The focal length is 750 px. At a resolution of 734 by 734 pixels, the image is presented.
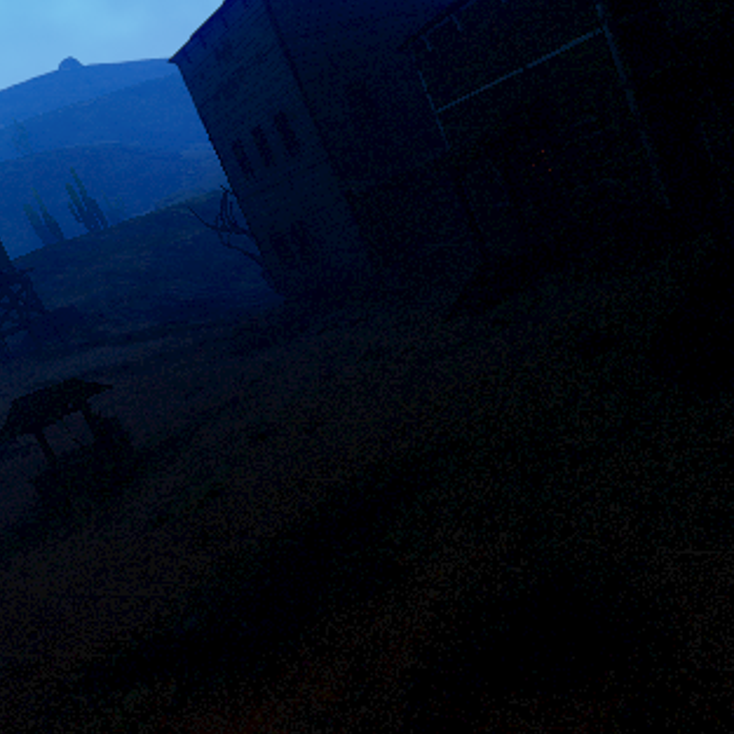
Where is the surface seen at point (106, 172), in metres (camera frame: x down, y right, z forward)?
(-20.98, -27.18, 82.41)

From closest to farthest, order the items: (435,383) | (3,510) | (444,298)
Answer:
(435,383), (3,510), (444,298)

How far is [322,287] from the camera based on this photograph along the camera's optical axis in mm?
29330

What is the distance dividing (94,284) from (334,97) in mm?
28313

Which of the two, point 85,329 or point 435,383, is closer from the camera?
point 435,383

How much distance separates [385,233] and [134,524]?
14.7 meters

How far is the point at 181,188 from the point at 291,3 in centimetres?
5811

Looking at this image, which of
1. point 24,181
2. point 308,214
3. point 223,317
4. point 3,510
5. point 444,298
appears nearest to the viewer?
point 3,510

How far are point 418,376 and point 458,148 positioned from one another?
6.30 m

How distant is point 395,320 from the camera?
2097 cm

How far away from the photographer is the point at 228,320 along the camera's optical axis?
36244 millimetres

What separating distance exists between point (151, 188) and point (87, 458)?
69.5 metres

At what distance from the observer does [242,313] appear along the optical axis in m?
38.1

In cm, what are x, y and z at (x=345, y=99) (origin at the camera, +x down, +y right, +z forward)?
(-906, -71, 2481)

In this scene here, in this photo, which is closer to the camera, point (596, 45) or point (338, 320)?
point (596, 45)

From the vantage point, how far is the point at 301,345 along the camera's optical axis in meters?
23.7

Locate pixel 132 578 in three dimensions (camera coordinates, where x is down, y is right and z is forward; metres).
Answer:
(2.78, -3.09, 11.24)

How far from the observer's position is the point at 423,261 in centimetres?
2408

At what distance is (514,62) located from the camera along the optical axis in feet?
56.3

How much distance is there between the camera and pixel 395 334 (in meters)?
19.0

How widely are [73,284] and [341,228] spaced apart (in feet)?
93.1

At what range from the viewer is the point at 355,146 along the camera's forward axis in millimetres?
24991

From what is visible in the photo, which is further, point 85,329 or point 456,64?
point 85,329
